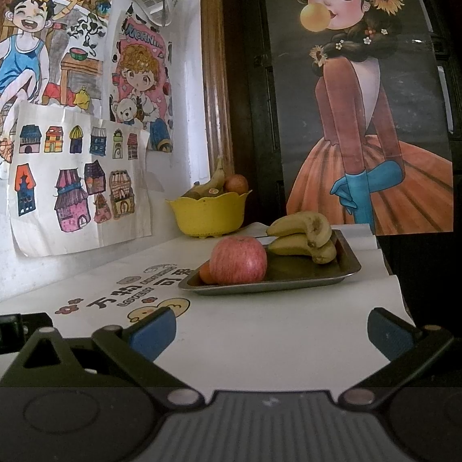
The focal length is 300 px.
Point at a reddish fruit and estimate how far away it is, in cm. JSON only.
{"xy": [237, 184], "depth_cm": 72.4}
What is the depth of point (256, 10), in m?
0.929
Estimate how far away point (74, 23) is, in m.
0.385
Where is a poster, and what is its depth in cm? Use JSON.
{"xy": [366, 119], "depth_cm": 92.5}
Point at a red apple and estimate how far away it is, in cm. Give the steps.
Position in the image: (239, 259)
Endpoints: (209, 260), (266, 260)
Size in the image = 266 − 209 = 57 px
Physical size ≈ 6.4 cm
Depth = focal length × physical size / size in the image = 300 × 6.4 / 57 = 33.7 cm
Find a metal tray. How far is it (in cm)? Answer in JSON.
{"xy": [346, 271], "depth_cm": 31.3}
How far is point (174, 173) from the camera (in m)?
0.804
